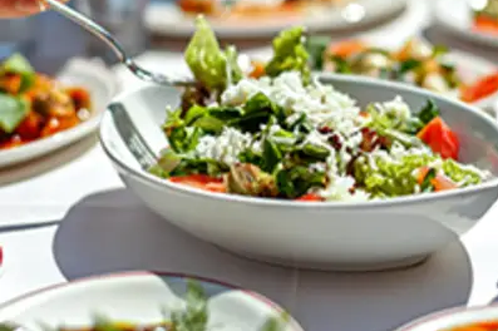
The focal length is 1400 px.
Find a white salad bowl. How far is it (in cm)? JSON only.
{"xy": [319, 221], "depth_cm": 68.8}
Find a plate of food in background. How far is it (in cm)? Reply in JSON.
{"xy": [281, 6], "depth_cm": 123.6}
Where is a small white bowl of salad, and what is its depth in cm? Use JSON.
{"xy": [307, 159], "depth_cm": 74.3}
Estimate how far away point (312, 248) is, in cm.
70.8
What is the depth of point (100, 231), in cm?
78.8
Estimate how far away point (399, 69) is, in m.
0.992
